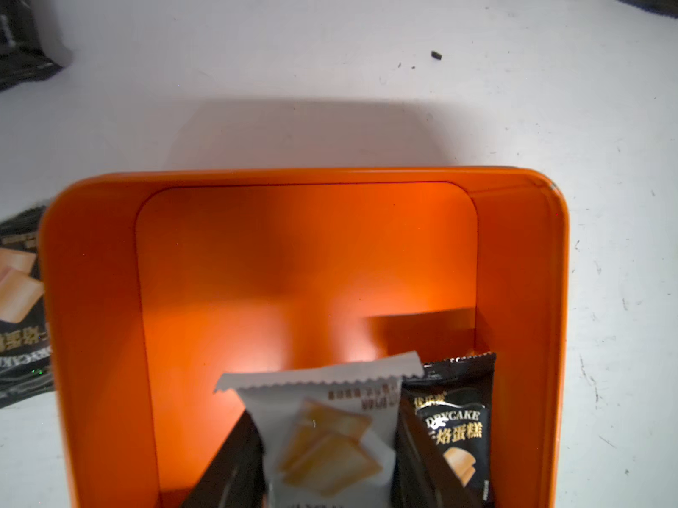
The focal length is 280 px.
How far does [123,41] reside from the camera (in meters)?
0.131

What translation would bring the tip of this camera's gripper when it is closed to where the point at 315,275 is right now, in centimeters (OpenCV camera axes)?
(-1.0, -3.8, 6.1)

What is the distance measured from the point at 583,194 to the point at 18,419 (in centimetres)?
33.7

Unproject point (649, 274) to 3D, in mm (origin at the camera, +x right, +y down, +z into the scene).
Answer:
(199, 12, 189)

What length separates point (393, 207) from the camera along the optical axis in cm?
15.8

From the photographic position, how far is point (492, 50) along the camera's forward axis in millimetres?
156

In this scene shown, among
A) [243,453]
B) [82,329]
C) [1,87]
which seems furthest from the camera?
[1,87]

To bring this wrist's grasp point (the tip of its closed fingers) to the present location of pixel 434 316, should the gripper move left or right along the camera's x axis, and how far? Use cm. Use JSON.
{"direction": "right", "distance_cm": 5.9}

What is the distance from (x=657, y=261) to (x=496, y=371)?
136 mm

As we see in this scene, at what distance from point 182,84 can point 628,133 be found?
9.95 inches

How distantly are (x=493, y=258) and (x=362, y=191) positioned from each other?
0.077 metres

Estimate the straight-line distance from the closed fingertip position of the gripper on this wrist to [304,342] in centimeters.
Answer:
6.7

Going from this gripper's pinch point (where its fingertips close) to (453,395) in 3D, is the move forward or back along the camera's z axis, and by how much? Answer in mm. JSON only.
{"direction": "forward", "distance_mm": 51}

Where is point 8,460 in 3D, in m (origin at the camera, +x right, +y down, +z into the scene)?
(-0.176, 0.103, 0.147)

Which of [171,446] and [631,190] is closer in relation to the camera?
[171,446]

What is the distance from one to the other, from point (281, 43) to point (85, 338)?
0.491ft

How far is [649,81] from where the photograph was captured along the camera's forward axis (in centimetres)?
17.2

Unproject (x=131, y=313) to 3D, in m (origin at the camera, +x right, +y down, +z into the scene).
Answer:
(-0.102, 0.027, 0.137)

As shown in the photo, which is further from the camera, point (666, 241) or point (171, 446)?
point (666, 241)

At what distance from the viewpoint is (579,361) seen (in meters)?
0.190

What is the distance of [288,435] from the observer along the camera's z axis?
0.077m

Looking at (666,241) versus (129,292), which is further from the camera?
(666,241)

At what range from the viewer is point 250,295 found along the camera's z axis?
15.4cm

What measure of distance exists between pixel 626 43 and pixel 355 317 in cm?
21.4

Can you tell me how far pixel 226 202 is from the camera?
14.6 centimetres

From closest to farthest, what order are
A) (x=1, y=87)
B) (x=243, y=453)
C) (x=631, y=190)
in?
(x=243, y=453)
(x=1, y=87)
(x=631, y=190)

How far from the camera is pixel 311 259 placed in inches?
6.14
